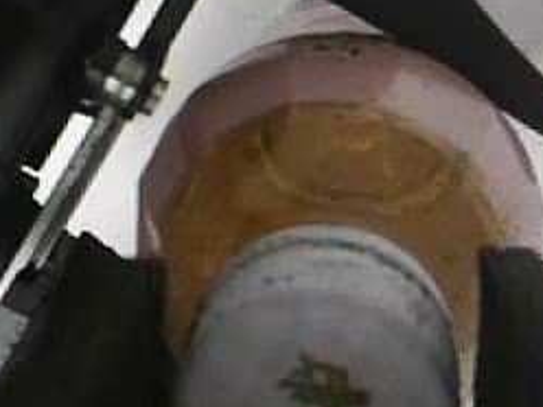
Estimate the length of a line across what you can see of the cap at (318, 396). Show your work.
True size: about 2.8 cm
Opposite edges: (176, 396), (456, 396)
Apparent size = 456 - 176 = 280 px
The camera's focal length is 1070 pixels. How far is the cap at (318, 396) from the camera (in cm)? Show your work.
Distance from the camera = focal length * true size / apparent size = 1070 * 2.8 / 280 = 10.7 cm
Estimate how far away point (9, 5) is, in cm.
13.1
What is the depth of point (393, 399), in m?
0.104
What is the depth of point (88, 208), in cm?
33.3
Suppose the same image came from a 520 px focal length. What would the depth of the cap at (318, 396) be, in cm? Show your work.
Distance from the camera = focal length * true size / apparent size = 520 * 2.8 / 280 = 5.2 cm
